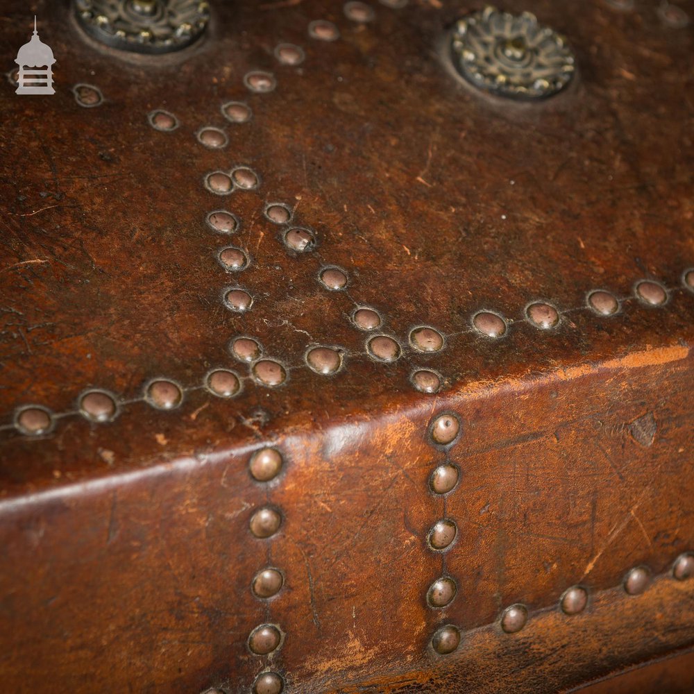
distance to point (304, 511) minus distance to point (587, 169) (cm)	-8.0
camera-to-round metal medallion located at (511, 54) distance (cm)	50.2
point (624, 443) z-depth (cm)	43.3
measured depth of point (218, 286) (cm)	41.4
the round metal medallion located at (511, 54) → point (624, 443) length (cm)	15.0
